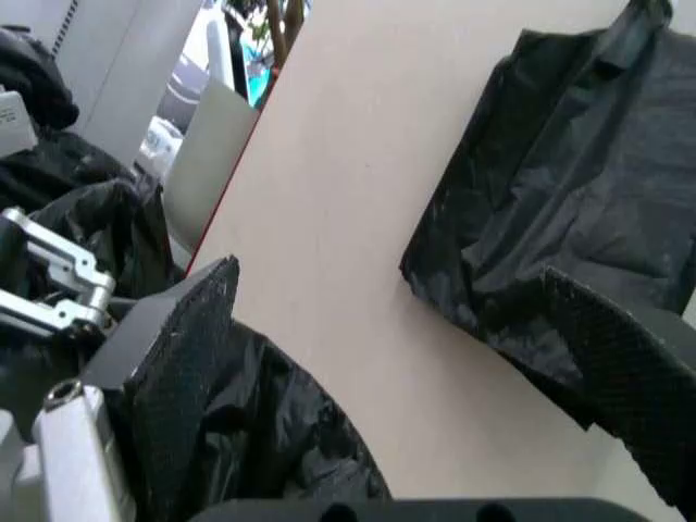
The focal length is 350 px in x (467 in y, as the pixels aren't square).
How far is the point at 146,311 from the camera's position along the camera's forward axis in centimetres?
8.4

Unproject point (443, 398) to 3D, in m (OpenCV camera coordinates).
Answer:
(0.142, 0.145, 0.508)

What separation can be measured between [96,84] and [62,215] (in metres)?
0.59

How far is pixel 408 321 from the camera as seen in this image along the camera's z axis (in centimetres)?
54.8

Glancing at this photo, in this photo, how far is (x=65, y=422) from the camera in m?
0.06

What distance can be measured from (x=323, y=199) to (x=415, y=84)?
8.66 inches

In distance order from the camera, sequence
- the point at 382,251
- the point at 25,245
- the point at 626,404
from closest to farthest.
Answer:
the point at 626,404
the point at 25,245
the point at 382,251

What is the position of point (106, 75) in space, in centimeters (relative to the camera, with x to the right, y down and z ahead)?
(-70.3, -41.6, 103.7)

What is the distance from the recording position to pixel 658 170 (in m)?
0.37

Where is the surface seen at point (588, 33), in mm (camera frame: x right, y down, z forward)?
(337, -238, 485)

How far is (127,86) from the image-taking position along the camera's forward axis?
1.08 m

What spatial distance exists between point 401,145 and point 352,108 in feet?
0.39

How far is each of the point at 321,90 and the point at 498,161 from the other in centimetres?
35.8

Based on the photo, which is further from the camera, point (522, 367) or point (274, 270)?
point (274, 270)

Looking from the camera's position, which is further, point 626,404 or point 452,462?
point 452,462

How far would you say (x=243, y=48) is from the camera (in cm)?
219.9

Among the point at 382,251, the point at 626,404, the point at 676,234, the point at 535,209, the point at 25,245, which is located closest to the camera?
the point at 626,404

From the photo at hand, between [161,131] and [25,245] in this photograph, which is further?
[161,131]

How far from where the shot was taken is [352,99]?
0.66 m

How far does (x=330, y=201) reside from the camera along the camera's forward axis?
2.119 feet

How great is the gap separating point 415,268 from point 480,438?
19.6 centimetres

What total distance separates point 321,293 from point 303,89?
319mm

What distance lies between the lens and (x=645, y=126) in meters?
0.40
